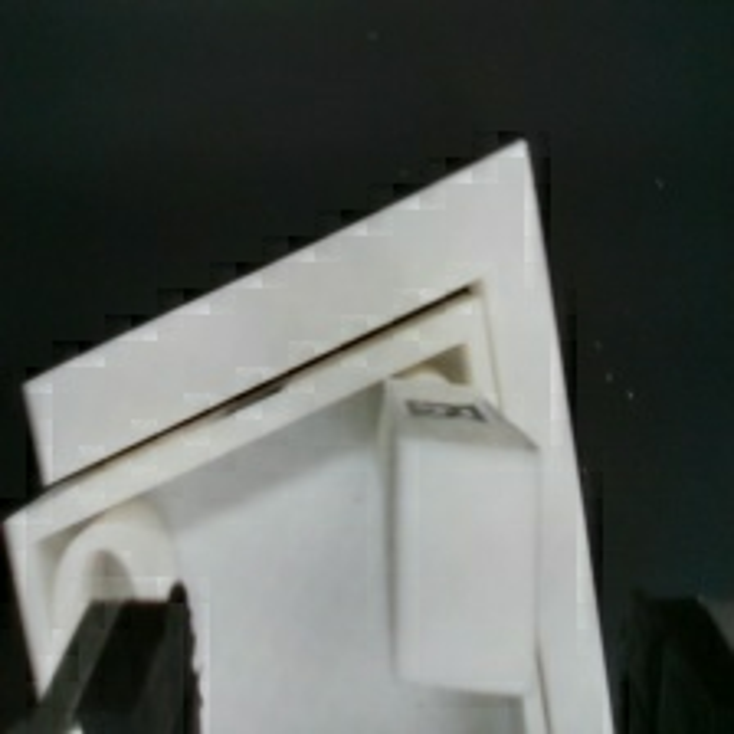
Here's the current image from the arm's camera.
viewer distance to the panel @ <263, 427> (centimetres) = 16.7
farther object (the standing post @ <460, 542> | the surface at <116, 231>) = surface at <116, 231>
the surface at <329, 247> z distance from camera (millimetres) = 164
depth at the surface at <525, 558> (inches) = 4.1
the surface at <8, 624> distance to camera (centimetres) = 19.9
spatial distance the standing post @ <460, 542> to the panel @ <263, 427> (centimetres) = 8.2
